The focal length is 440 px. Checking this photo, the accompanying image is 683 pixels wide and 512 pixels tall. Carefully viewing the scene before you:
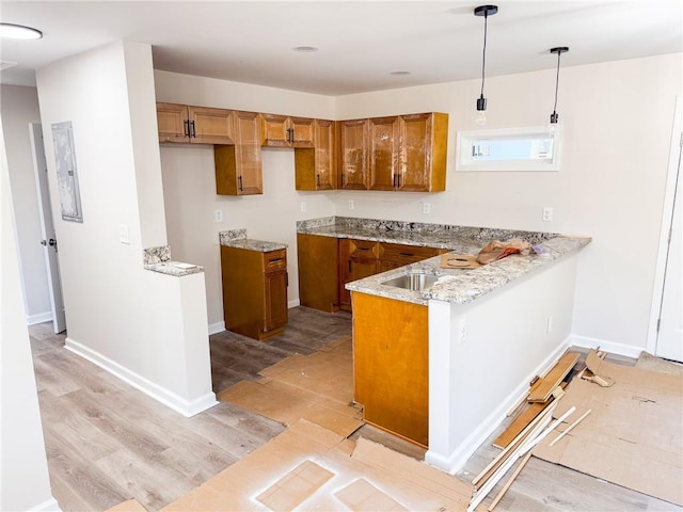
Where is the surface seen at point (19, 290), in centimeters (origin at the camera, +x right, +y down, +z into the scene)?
(-138, 15, 191)

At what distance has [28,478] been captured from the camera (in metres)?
1.99

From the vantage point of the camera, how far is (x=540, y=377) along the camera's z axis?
3299 millimetres

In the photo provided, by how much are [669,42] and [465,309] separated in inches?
94.5

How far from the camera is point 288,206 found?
508 cm

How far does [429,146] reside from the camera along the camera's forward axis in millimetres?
4379

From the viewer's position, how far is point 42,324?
187 inches

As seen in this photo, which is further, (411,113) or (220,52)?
(411,113)

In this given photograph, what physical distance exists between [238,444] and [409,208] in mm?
3146

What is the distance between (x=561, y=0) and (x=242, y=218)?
334 centimetres

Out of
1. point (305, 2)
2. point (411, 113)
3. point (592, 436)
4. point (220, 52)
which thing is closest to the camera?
point (305, 2)

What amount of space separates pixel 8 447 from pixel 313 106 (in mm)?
4237

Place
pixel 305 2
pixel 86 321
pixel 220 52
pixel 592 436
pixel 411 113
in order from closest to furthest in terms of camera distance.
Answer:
1. pixel 305 2
2. pixel 592 436
3. pixel 220 52
4. pixel 86 321
5. pixel 411 113

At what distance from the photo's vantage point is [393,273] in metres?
2.92

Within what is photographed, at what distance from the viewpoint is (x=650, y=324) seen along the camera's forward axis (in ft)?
12.1

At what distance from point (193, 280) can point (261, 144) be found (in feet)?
6.38

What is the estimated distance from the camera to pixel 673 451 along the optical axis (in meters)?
2.48

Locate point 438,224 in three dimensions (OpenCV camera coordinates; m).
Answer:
(1.03, -0.34, 4.72)

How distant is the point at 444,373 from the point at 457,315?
0.99 ft

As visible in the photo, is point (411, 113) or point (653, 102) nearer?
point (653, 102)

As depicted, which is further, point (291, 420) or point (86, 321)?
point (86, 321)

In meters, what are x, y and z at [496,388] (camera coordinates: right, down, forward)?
(0.97, 0.83, 2.77)

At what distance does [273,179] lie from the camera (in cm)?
489
